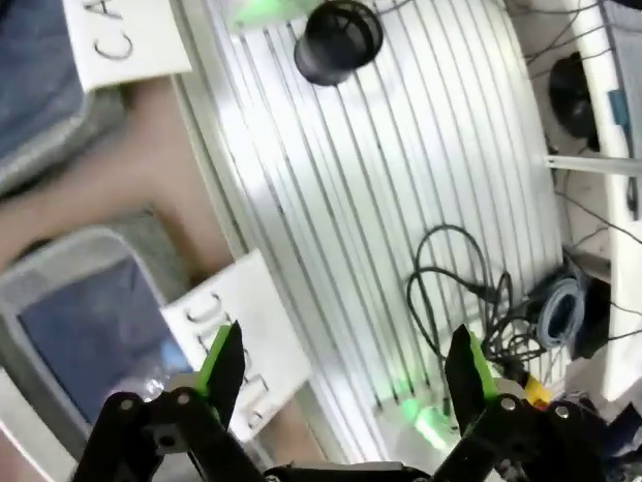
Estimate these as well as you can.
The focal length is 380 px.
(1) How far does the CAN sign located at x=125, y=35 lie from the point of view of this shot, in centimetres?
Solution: 21.0 centimetres
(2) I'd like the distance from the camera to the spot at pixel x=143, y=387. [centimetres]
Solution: 33.2 centimetres
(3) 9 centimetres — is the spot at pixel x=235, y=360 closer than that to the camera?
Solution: nope
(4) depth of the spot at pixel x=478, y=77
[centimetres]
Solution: 48.0 centimetres
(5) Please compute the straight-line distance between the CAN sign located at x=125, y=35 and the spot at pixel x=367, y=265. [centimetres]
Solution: 39.8 centimetres
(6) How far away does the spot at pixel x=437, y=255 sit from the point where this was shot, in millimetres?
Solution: 523 millimetres
